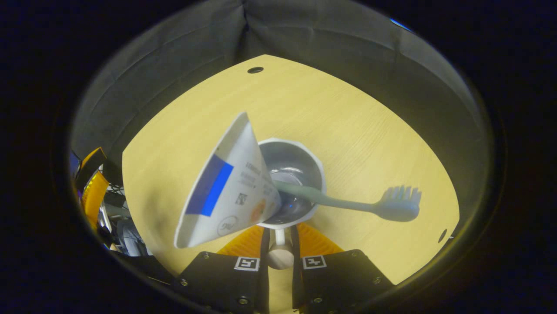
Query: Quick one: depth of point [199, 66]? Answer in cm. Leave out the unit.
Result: 50.3
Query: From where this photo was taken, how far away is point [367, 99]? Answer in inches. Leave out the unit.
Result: 10.3
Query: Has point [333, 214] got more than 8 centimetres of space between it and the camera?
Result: yes
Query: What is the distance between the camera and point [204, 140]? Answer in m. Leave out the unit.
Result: 0.262
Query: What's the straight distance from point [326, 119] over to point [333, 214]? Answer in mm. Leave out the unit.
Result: 191
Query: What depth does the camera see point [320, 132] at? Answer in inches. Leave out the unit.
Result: 9.3
